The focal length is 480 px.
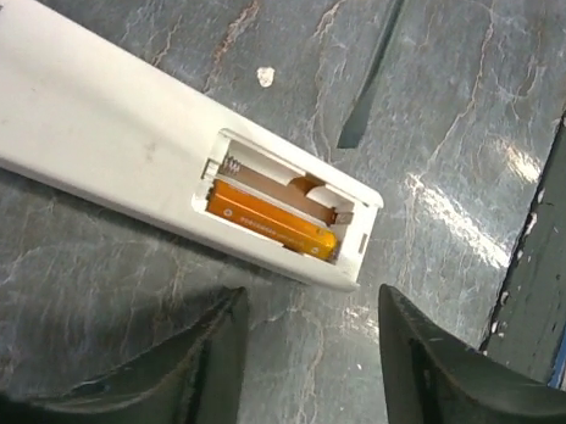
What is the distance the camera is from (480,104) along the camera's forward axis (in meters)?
0.21

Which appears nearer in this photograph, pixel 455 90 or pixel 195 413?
pixel 195 413

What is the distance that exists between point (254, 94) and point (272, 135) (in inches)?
1.07

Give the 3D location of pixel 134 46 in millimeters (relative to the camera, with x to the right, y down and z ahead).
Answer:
(-41, -46, 140)

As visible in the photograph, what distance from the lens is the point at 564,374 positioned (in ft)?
0.79

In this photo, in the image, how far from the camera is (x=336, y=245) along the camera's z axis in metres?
0.15

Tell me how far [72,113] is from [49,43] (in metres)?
0.01

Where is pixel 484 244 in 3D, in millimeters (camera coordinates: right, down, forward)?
(94, 15, 215)

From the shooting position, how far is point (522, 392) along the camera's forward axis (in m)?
0.07

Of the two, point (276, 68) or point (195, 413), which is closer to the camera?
point (195, 413)

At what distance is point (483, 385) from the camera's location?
0.07 metres

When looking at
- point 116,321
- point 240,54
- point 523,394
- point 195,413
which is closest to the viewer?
point 523,394

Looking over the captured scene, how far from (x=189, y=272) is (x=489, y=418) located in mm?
107

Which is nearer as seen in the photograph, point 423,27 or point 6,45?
point 6,45

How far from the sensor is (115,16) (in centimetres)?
13.8

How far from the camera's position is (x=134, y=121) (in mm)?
119

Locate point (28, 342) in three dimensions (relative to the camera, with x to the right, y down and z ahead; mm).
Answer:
(-64, 33, 124)

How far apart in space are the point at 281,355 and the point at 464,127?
0.421 feet

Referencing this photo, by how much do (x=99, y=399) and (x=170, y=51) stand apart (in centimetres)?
10.6

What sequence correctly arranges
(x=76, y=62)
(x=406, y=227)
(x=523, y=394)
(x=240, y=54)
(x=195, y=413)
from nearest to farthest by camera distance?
1. (x=523, y=394)
2. (x=195, y=413)
3. (x=76, y=62)
4. (x=240, y=54)
5. (x=406, y=227)

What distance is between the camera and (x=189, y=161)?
0.12 metres

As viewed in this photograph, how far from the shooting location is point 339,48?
0.577 ft
